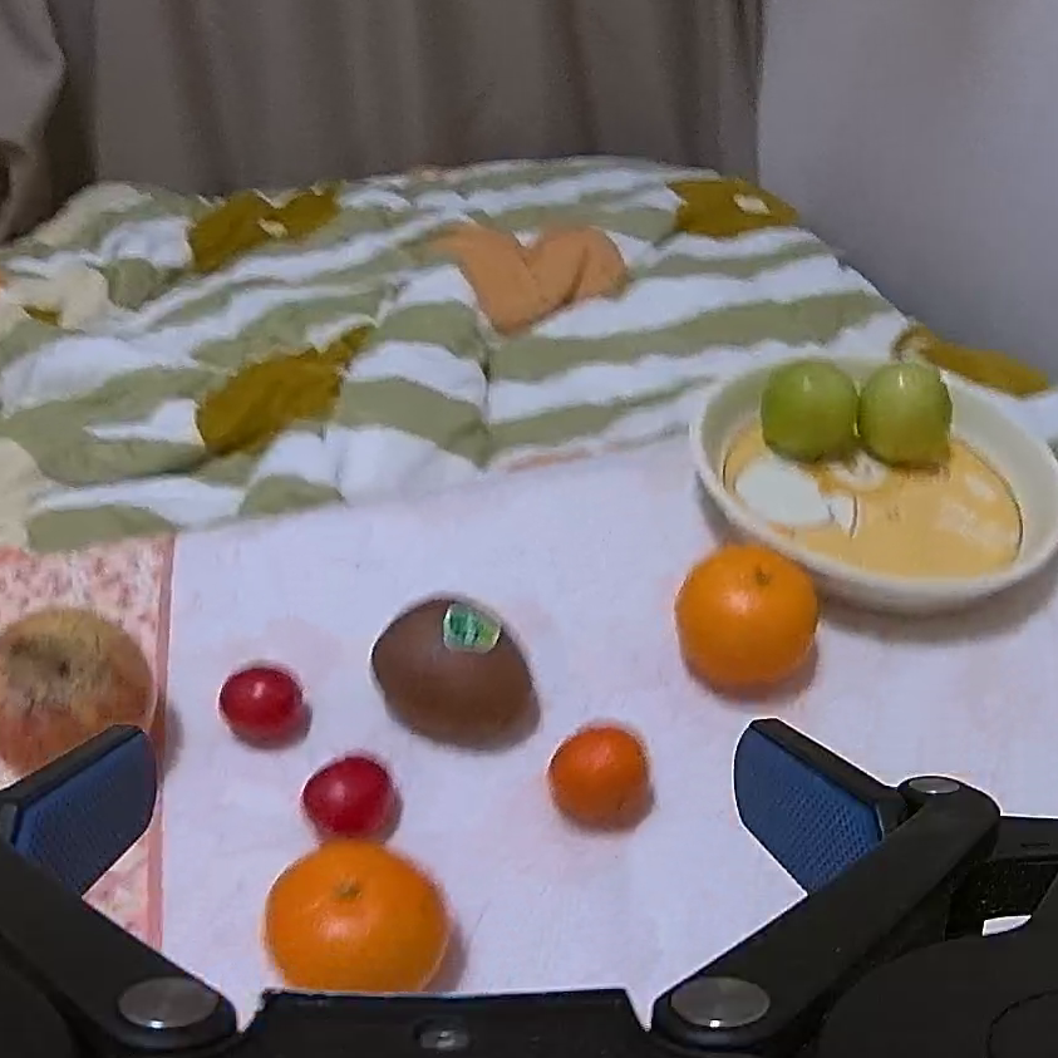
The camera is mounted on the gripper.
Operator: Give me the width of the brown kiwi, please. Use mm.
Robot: 55
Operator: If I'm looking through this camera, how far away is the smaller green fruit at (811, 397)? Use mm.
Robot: 456
